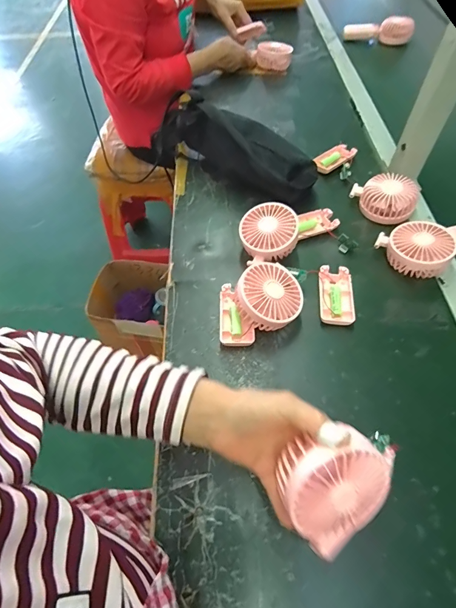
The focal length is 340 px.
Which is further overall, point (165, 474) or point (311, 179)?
point (311, 179)

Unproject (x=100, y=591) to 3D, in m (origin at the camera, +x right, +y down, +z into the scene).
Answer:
(-0.072, 0.163, 0.195)

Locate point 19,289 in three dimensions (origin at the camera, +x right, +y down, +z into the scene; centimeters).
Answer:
(-92.3, -6.3, 152.4)

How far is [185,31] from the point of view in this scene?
0.783m

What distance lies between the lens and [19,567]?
16.1cm

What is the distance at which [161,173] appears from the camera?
100.3 centimetres

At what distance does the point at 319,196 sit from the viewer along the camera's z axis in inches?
23.95

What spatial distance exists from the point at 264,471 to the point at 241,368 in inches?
5.89

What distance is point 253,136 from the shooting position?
0.583 m

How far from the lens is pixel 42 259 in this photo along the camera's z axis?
1.556 meters

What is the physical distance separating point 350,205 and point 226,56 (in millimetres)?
501

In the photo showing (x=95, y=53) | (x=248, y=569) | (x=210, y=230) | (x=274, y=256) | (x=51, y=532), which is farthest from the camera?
(x=95, y=53)

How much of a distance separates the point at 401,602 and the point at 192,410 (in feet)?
0.872

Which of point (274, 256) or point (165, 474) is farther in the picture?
point (274, 256)

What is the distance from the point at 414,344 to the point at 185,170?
496mm

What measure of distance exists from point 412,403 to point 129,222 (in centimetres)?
136.8

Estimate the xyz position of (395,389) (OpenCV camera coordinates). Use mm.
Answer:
(207, 105, 425)

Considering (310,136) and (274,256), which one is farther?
(310,136)

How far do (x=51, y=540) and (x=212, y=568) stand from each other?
21.1 centimetres

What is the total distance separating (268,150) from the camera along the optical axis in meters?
0.583

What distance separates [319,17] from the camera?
1.059m

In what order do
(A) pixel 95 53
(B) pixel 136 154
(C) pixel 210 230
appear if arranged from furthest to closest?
(B) pixel 136 154, (A) pixel 95 53, (C) pixel 210 230

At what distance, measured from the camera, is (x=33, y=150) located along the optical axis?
177.9 centimetres
